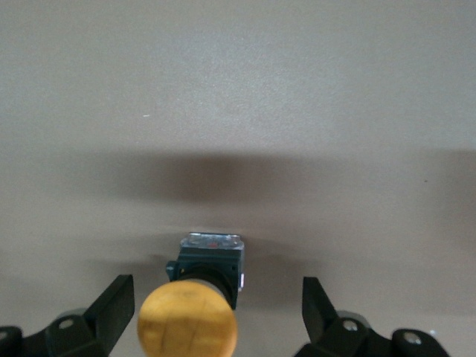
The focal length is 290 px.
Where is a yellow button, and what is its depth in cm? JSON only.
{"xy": [187, 320], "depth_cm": 10.5}
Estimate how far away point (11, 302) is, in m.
0.186
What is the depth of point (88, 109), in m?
0.170
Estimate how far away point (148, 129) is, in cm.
17.2
